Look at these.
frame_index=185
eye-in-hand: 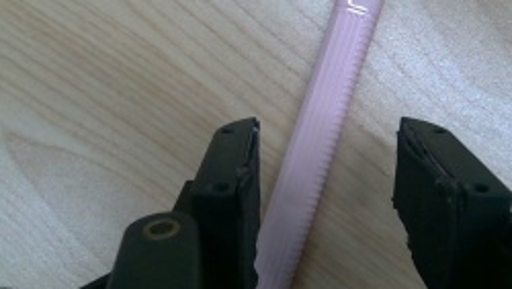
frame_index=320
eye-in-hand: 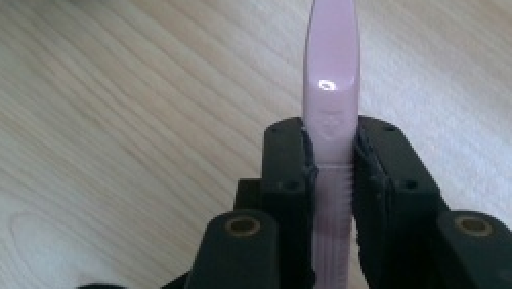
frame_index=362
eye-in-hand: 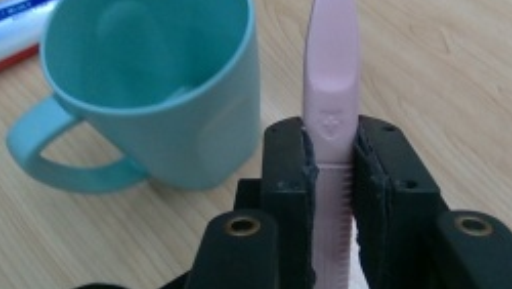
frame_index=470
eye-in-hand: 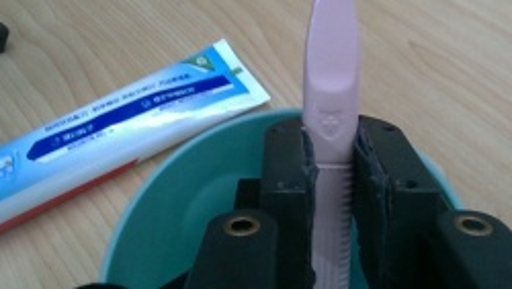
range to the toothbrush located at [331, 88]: 4 inches
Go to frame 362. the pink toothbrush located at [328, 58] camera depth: 4 inches
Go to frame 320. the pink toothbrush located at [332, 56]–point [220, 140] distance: 4 inches
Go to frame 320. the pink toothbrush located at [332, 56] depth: 4 inches
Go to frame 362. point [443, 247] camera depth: 3 inches
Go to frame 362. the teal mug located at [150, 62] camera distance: 10 inches
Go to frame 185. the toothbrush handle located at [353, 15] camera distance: 5 inches
